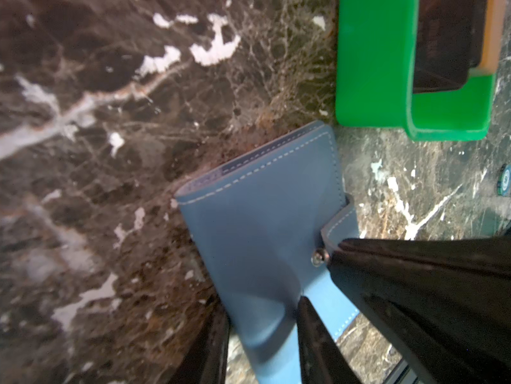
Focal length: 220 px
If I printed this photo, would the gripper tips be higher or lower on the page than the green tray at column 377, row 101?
lower
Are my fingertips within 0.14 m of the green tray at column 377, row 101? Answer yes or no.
yes
